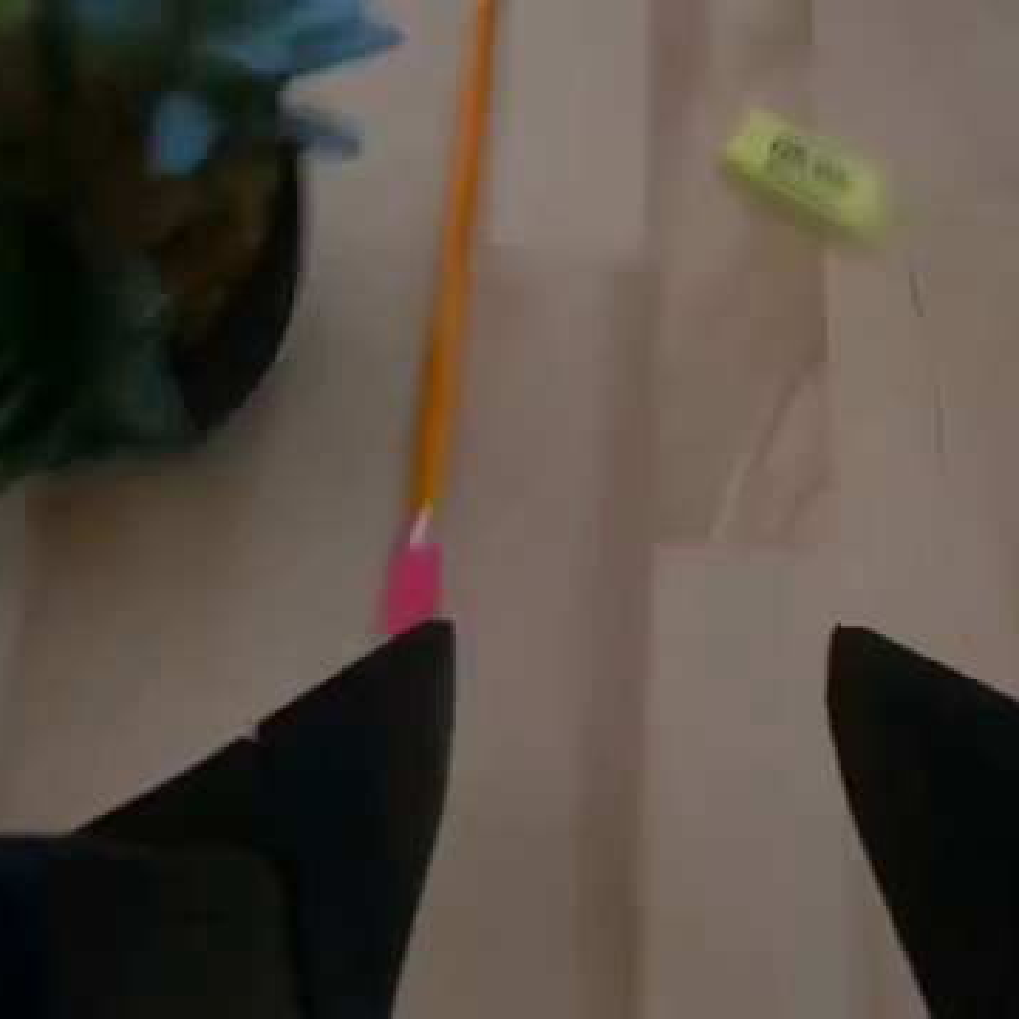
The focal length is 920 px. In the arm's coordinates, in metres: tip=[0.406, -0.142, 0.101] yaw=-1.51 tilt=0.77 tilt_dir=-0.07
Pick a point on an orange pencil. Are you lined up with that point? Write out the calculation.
Orange pencil: at (414, 578)
Going straight down, the gripper lands at: (563, 789)
Offset right in the picture: about -0.035 m
Offset up in the picture: about 0.046 m
Picture right, in the arm's axes = (cos(yaw), sin(yaw)) = (cos(-1.51), sin(-1.51)) = (0.061, -0.998)
Picture up, in the arm's axes = (-sin(yaw), cos(yaw)) = (0.998, 0.061)
Move = offset right * picture right + offset up * picture up = -0.035 * (0.061, -0.998) + 0.046 * (0.998, 0.061) = (0.044, 0.038) m
New position = tip + move = (0.406, -0.142) + (0.044, 0.038) = (0.450, -0.104) m
Distance to move = sqrt(0.044^2 + 0.038^2) = 0.058 m
Lined up (within 0.02 m)? 0.058 >= 0.02, so no
